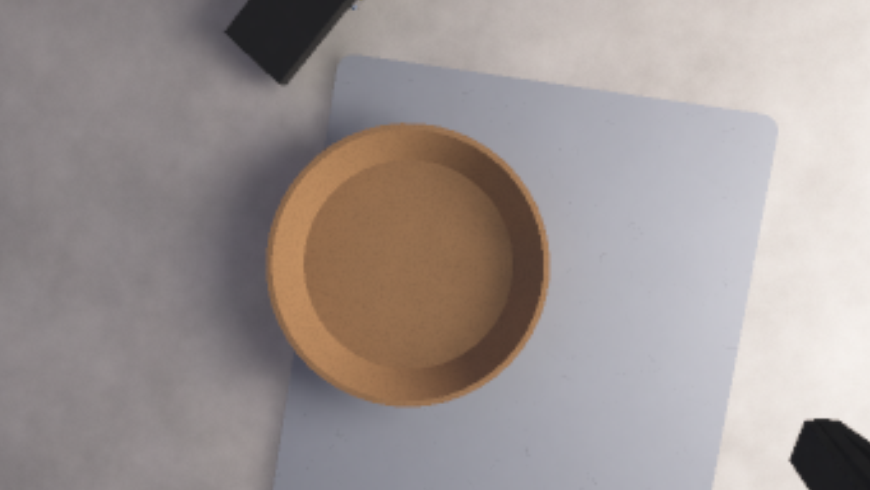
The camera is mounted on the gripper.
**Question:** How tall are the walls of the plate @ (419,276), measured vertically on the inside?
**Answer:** 1.7 cm

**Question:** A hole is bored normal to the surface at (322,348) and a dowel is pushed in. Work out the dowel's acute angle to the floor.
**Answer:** 45 deg

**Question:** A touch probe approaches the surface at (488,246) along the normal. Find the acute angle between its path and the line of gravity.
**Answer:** 0 deg

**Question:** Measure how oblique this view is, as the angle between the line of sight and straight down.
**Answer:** 1 deg

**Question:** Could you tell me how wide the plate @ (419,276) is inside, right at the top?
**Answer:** 16.2 cm

